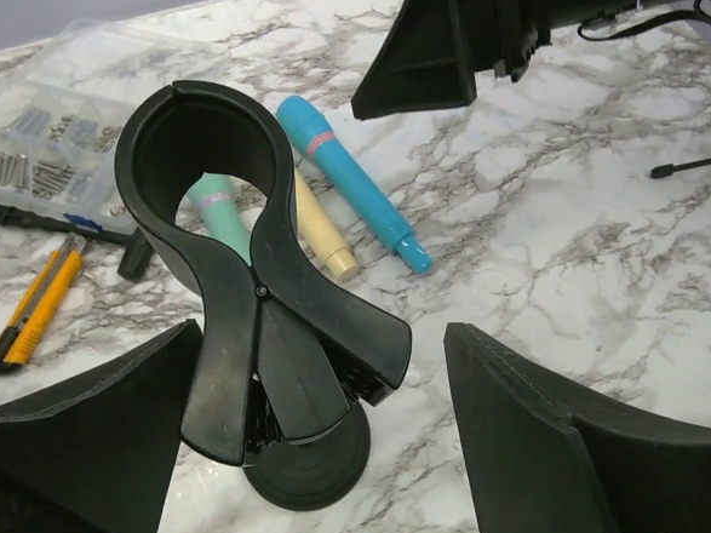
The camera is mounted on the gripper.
I'd like to know which is nearer the camera: pixel <7, 330> or the stand at <265, 337>.
the stand at <265, 337>
Let me know the depth of pixel <643, 153>. Round it.
approximately 56 centimeters
How far would I have to move to get from pixel <11, 529> to the stand at <265, 337> in a straight line? Round it.
approximately 5 centimeters
